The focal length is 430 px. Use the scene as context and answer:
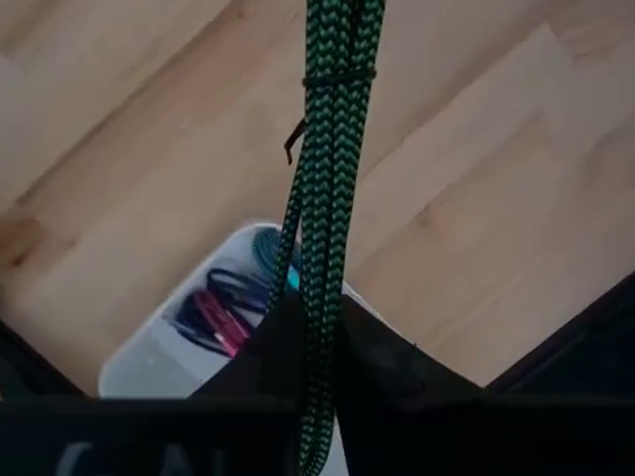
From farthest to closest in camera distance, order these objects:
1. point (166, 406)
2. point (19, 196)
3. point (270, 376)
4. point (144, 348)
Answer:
point (144, 348), point (19, 196), point (270, 376), point (166, 406)

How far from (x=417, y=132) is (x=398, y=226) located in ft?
0.219

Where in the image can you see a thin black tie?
(336, 77)

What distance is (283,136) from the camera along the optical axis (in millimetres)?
288

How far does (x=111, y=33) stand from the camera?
254mm

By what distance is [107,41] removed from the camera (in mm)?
255

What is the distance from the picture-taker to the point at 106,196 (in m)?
0.274

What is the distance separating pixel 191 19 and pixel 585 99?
278mm

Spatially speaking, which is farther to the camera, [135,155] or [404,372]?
[135,155]

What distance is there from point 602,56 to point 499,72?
0.248ft

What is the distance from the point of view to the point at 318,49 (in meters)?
0.081

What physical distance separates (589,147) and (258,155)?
0.793 feet

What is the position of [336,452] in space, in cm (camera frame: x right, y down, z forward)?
(1.4, 15.7, 31.3)

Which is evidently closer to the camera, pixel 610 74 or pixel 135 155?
pixel 135 155

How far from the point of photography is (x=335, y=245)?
0.291 ft

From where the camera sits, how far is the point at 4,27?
0.242 metres

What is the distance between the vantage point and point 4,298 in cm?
27.6

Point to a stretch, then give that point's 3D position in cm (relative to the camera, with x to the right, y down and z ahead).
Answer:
(314, 311), at (-0.1, 1.5, 9.0)

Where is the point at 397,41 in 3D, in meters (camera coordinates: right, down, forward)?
(0.052, -0.129, 0.288)

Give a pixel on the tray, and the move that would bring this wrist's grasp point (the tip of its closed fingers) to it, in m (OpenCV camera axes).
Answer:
(151, 364), offset (-0.123, 0.073, 0.195)
